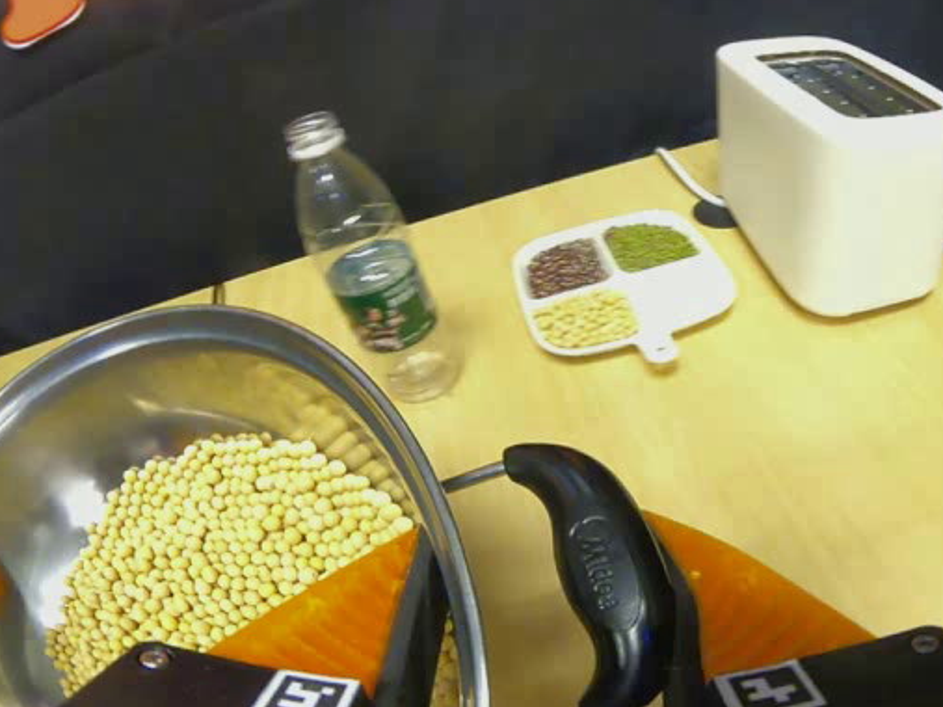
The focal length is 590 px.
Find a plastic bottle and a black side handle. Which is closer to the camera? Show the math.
Plastic bottle: pixel (346, 213), depth ≈ 30.4 cm
Black side handle: pixel (610, 566), depth ≈ 10.8 cm
Compare the depths: 10.8 < 30.4
Answer: black side handle
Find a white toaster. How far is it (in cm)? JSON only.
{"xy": [843, 134], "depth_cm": 28.4}
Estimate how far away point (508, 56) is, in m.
0.58
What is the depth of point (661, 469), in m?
0.31
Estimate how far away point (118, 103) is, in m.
0.47
